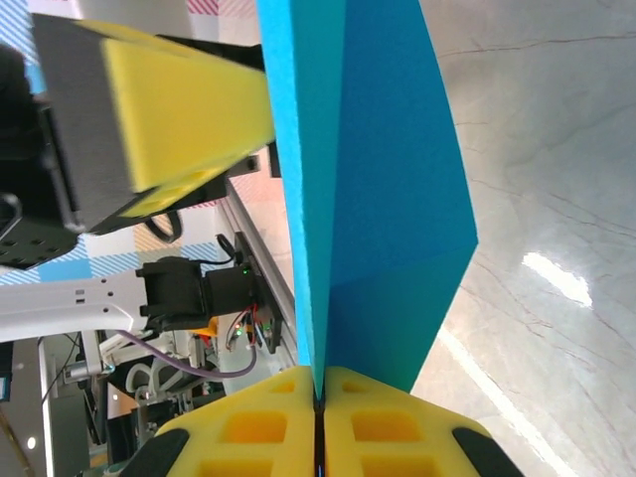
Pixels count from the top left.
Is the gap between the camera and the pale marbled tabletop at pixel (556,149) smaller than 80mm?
no
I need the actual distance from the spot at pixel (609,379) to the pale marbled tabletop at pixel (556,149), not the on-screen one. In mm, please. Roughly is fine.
roughly 76mm
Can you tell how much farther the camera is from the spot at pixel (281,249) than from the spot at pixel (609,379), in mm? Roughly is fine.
roughly 305mm
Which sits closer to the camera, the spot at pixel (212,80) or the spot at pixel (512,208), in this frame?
the spot at pixel (212,80)
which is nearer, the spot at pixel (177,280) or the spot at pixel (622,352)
the spot at pixel (622,352)
